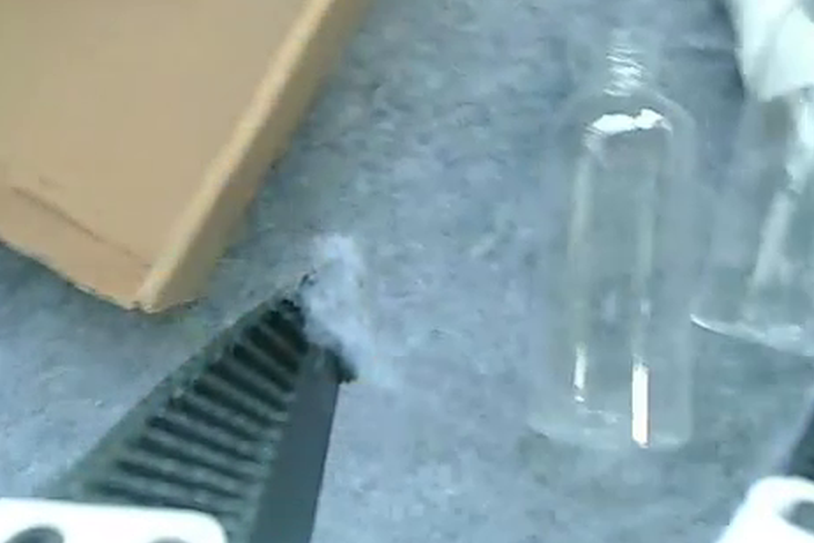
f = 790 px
**In the real world, how long is the bottle @ (614, 362)?**
12.2 cm.

**What's the grasp width for the bottle @ (614, 362)?**
4.2 cm.

